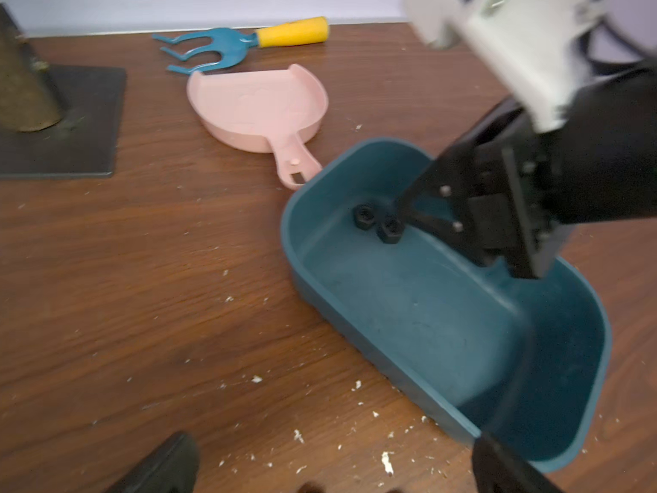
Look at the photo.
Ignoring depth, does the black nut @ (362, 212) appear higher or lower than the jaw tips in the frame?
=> higher
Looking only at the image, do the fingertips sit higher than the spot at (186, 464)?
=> yes
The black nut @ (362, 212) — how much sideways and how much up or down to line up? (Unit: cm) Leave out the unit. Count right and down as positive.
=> [+3.3, -0.8]
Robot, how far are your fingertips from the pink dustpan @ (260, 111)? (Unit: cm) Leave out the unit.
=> 33.9
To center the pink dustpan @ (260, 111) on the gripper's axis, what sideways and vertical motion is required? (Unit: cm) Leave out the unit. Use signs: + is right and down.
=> [-8.1, -9.6]
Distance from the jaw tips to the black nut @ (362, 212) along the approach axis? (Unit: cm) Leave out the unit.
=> 22.6
